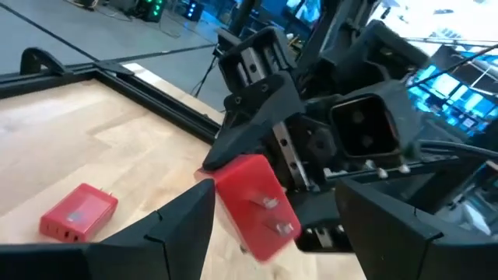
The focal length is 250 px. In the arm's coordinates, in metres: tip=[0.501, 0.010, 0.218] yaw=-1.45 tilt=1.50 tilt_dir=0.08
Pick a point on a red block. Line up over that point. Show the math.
Red block: at (80, 215)
Where the gripper would land: (251, 219)
Gap right in the image ≈ -0.109 m
Gap up in the image ≈ 0.108 m
Image right, in the arm's axes = (cos(yaw), sin(yaw)) = (cos(-1.45), sin(-1.45)) = (0.121, -0.993)
Image up, in the arm's axes = (-sin(yaw), cos(yaw)) = (0.993, 0.121)
Move = gap right × image right + gap up × image up = -0.109 × (0.121, -0.993) + 0.108 × (0.993, 0.121) = (0.094, 0.121) m
Target = tip + move = (0.501, 0.010) + (0.094, 0.121) = (0.595, 0.131) m
Distance to move = √(0.094² + 0.121²) = 0.153 m
Lined up before moving (within 0.02 m)? 0.153 ≥ 0.02, so no
